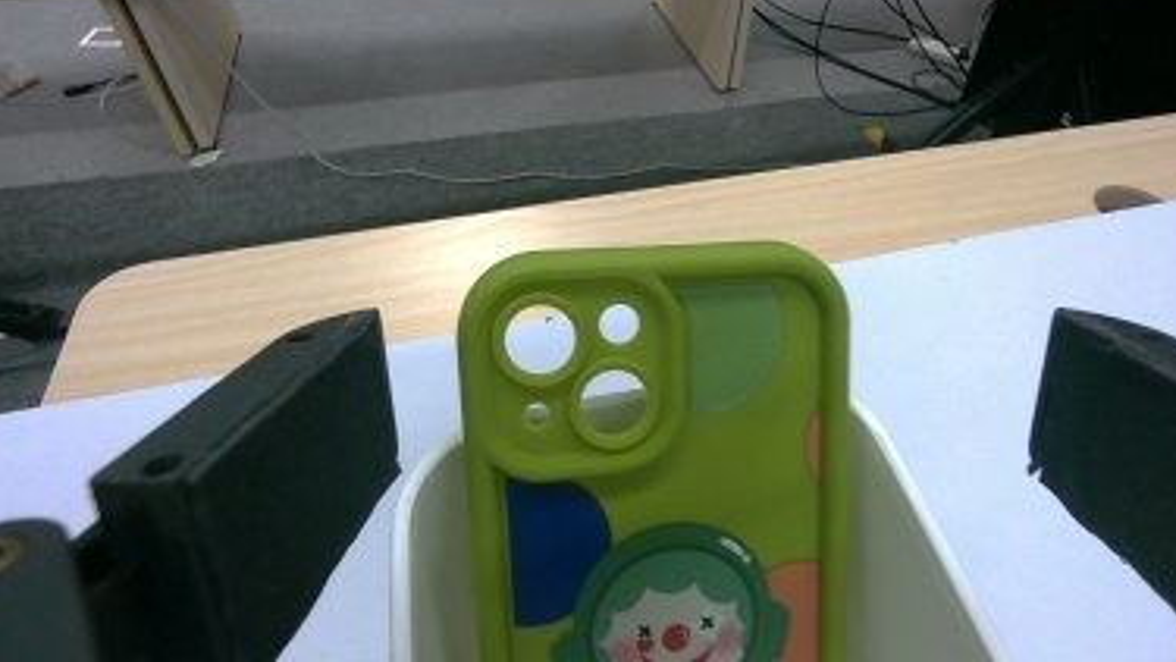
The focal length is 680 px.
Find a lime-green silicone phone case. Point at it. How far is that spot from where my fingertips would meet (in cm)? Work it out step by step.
Where the fingertips would meet: pixel (715, 331), depth: about 11.4 cm
Lime-green silicone phone case: pixel (656, 356), depth: about 13.0 cm
Ahead = object depth - fingertip depth = 13.0 - 11.4 = 1.6 cm
Right of the fingertips: about -1.0 cm
Down from the fingertips: about 0.6 cm
Distance = sqrt(ahead^2 + right^2 + down^2) = sqrt(1.6^2 + (-1.0)^2 + 0.6^2) = 2.0 cm
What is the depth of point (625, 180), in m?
1.42
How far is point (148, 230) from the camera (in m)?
1.25
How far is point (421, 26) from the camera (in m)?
1.85
